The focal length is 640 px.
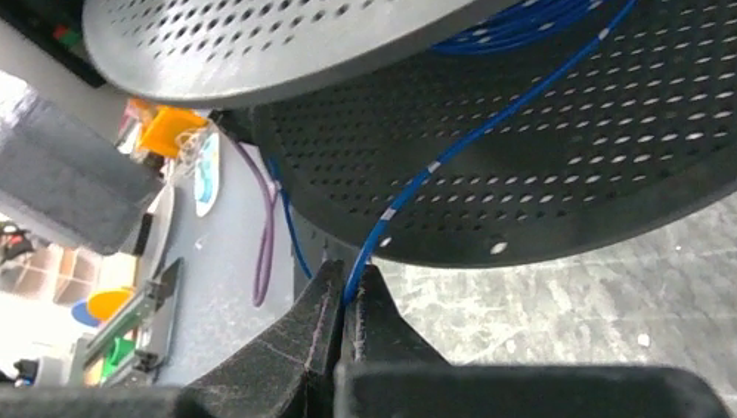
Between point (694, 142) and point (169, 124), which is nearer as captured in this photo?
point (694, 142)

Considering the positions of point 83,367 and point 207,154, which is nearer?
point 207,154

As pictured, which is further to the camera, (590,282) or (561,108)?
(590,282)

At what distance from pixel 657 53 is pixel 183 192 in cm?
102.3

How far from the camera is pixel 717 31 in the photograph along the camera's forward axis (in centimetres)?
13.0

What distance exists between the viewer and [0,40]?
168 mm

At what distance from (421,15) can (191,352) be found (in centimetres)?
82.0

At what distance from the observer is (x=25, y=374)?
3.706 ft

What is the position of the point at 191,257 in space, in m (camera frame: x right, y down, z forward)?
(-0.264, 0.072, 0.961)

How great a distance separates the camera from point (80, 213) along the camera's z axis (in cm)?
14.5

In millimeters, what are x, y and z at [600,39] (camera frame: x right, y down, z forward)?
(54, -40, 148)

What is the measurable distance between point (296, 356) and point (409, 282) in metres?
0.449

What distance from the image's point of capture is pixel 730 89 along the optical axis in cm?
12.3

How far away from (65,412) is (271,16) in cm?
8.3

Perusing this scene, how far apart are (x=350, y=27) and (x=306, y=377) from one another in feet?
0.157

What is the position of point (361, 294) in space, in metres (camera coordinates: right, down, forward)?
(-0.001, 0.016, 0.118)

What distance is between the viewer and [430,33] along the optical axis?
0.083 m

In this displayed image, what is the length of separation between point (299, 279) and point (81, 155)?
54.0cm

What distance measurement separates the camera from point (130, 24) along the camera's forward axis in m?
0.139

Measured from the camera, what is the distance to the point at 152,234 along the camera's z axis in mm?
1120

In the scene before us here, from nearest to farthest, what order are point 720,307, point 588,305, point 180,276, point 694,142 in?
point 694,142, point 720,307, point 588,305, point 180,276

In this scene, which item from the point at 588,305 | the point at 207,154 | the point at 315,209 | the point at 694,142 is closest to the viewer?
the point at 694,142

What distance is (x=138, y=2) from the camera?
142mm
